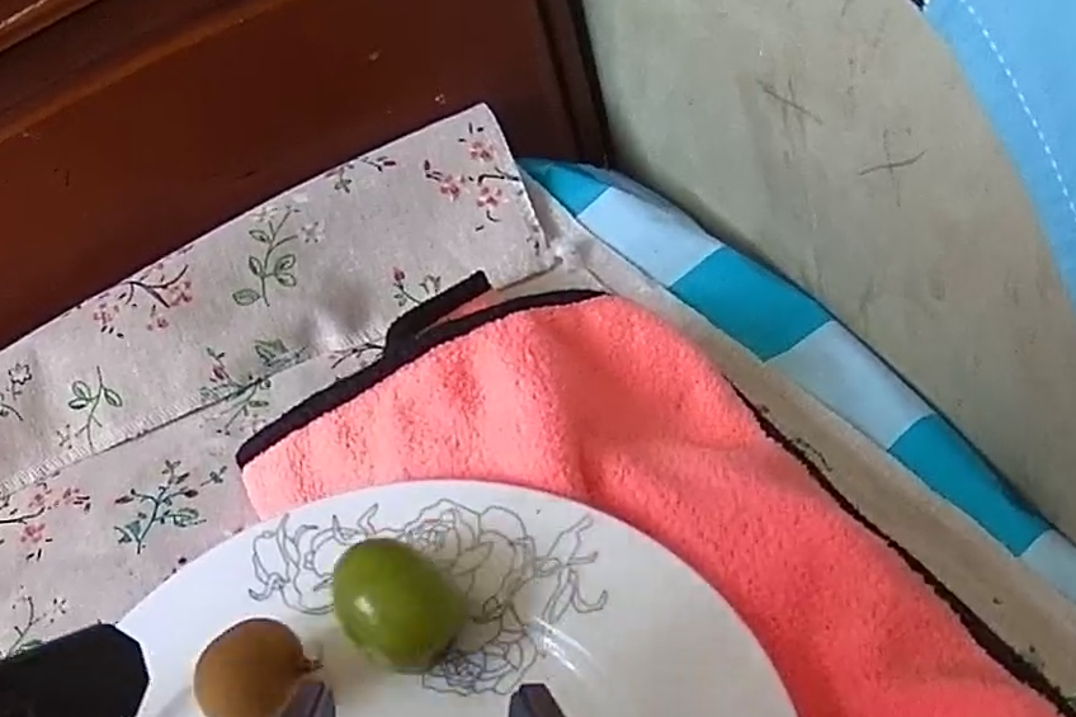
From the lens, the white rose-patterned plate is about 21.9 cm away.
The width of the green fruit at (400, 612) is 3.3 cm.
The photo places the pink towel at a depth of 25.7 cm.
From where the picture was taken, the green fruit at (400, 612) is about 21.9 cm away.
